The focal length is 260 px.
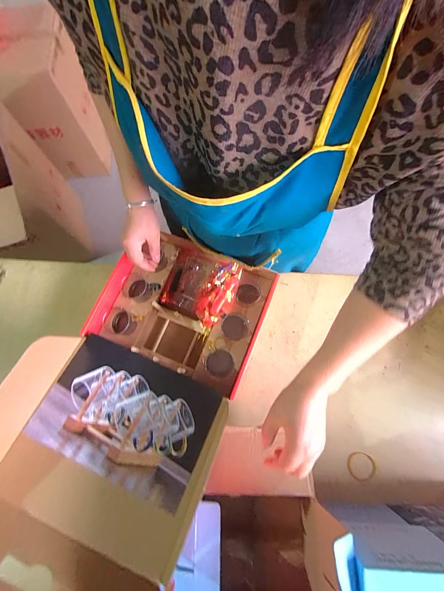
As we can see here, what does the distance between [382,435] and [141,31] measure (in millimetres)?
746

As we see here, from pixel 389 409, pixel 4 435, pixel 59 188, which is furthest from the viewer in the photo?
pixel 59 188

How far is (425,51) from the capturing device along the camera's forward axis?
14.5cm

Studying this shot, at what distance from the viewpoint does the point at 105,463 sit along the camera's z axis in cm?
44.6

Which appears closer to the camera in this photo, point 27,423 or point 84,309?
point 27,423

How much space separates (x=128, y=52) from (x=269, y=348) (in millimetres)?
565

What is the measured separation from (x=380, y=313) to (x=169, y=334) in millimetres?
461

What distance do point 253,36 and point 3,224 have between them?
4.096ft

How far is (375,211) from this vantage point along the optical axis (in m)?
0.303

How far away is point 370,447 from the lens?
563mm

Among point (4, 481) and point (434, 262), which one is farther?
point (4, 481)

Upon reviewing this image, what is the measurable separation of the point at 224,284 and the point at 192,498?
38.2 cm

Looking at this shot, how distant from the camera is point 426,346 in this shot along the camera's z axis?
0.617 metres

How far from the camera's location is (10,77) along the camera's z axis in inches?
47.16

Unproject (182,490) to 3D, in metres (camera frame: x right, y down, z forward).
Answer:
(-0.064, 0.322, 0.433)

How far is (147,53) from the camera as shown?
192 mm

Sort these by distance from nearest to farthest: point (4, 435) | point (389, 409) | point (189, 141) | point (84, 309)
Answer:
point (189, 141) < point (4, 435) < point (389, 409) < point (84, 309)

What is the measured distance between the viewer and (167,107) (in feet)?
0.741

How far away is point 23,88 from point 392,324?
180.5 cm

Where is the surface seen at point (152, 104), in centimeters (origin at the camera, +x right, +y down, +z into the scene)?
(-5.9, -16.4, 22.4)

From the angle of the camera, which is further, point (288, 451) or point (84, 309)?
point (84, 309)

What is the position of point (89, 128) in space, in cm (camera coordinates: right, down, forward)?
(-70.5, -89.2, 139.6)

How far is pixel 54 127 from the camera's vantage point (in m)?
1.371
